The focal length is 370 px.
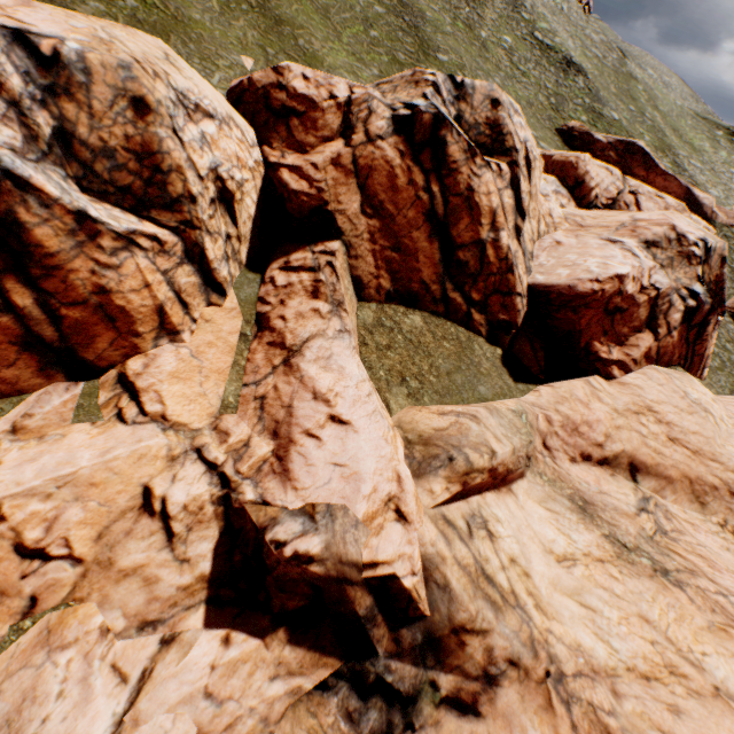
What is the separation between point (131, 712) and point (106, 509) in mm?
4431

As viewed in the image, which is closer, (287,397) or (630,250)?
(287,397)

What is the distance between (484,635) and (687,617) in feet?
22.5

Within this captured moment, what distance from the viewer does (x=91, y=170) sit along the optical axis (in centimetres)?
1053

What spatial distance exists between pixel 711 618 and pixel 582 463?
6.06m

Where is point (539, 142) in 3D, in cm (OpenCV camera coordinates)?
(1539, -1999, 3272)

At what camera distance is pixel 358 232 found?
53.0ft

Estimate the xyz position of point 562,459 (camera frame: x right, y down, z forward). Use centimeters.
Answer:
(852, 403, 1600)

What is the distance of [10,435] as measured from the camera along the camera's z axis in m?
9.83

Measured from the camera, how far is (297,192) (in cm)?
1528

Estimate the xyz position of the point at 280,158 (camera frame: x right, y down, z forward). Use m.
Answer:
(-3.70, -8.90, 15.70)

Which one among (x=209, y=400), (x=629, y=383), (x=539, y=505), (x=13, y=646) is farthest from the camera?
(x=629, y=383)

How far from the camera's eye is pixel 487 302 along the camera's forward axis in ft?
59.7

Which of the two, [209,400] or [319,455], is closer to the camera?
[319,455]

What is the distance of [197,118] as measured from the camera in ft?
40.0

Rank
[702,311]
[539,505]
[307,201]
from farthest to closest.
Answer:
[702,311]
[307,201]
[539,505]

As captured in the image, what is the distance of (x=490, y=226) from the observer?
17.6m

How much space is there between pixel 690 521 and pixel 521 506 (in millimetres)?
8265

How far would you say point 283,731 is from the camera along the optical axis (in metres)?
8.72

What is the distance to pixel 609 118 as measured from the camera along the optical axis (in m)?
40.4

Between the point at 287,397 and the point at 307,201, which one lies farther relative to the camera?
the point at 307,201

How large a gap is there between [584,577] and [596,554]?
1.22m

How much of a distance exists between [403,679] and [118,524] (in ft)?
27.1
